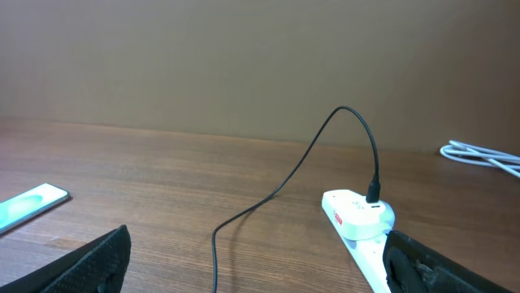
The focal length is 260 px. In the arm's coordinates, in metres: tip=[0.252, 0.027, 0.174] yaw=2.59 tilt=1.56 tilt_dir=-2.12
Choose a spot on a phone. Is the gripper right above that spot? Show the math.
Phone: pixel (31, 203)
Where the gripper would land: below the image
Gap right in the image ≈ -0.334 m
Gap up in the image ≈ 0.239 m
Image right, in the arm's axes = (cos(yaw), sin(yaw)) = (cos(2.59), sin(2.59)) = (-0.852, 0.524)
Image up, in the arm's axes = (-sin(yaw), cos(yaw)) = (-0.524, -0.852)
Move = gap right * image right + gap up * image up = -0.334 * (-0.852, 0.524) + 0.239 * (-0.524, -0.852) = (0.159, -0.379) m
New position = tip + move = (0.252, 0.027) + (0.159, -0.379) = (0.411, -0.352) m
Distance to move = sqrt(0.159^2 + (-0.379)^2) = 0.411 m
Lined up (within 0.02 m)? 0.411 >= 0.02, so no
